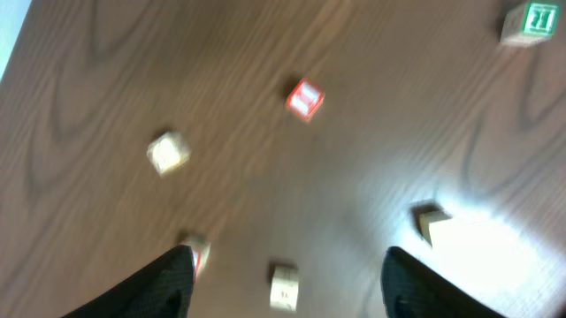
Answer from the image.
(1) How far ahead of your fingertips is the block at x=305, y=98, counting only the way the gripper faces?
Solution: 228 mm.
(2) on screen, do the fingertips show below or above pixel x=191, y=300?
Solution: Above.
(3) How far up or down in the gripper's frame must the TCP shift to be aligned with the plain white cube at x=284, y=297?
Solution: 216 mm down.
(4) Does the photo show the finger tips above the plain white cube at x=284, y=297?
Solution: Yes.
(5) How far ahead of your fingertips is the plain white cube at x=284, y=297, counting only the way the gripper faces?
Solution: 155 mm.
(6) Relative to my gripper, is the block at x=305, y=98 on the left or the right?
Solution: Right.
